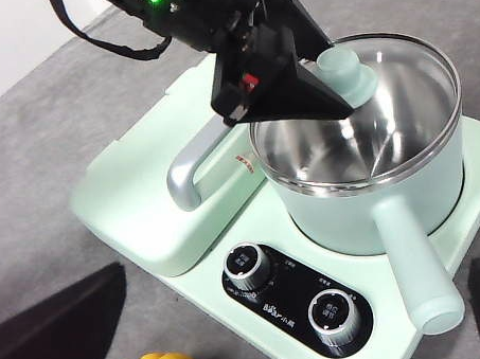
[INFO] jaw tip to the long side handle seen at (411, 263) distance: 0.180 m
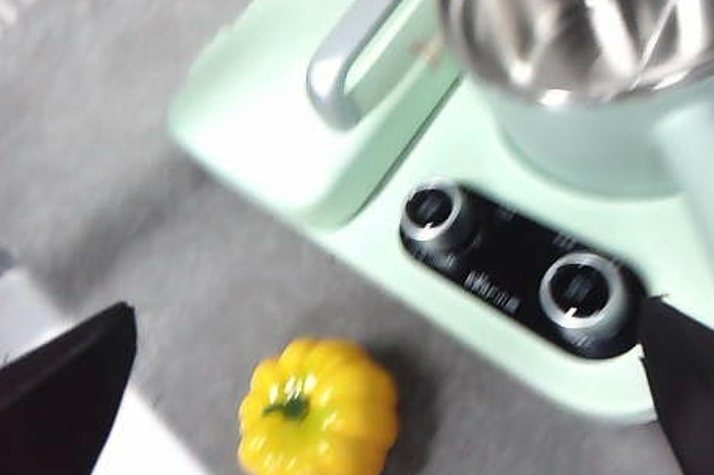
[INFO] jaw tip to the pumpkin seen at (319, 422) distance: 0.244 m
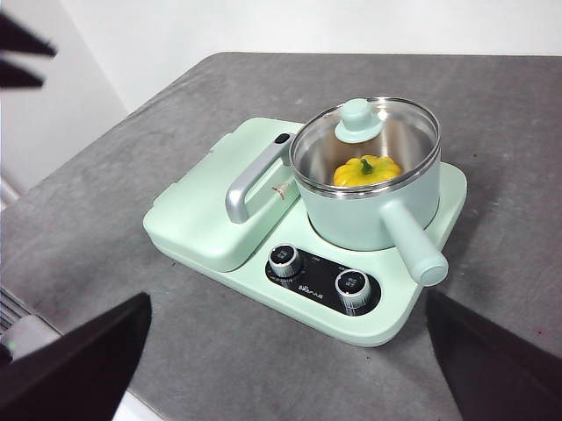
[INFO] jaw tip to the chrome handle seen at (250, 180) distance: 0.347 m
